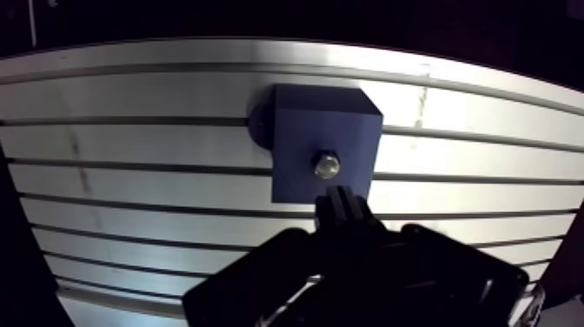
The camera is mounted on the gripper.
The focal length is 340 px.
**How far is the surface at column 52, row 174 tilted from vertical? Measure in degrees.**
about 90°

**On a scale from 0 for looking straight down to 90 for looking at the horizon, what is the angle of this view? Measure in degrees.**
about 28°

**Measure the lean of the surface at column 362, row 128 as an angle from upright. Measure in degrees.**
about 88°

